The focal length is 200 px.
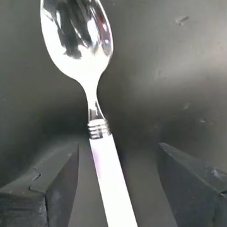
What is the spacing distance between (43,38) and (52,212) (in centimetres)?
9.1

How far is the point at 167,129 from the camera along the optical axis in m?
0.121

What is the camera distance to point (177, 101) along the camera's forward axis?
118 millimetres

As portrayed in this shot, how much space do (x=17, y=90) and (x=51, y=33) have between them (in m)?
0.039

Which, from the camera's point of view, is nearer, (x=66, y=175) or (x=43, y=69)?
(x=66, y=175)

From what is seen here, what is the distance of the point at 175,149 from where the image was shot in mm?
98

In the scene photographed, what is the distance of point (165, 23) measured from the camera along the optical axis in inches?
4.40

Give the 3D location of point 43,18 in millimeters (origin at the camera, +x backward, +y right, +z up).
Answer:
(-101, -36, 48)

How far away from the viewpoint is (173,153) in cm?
9.1

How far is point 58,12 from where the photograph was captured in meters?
0.099

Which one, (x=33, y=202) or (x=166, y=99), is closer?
(x=33, y=202)

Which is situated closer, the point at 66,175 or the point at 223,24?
the point at 66,175

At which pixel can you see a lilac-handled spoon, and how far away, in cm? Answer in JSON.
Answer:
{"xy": [87, 94], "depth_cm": 11.1}

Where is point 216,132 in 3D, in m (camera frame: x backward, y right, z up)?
(-0.121, 0.059, -0.011)

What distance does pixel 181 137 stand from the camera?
0.399 feet

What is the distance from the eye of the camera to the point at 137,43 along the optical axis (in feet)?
0.371

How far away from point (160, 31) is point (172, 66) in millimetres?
20

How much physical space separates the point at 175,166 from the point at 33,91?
86 millimetres
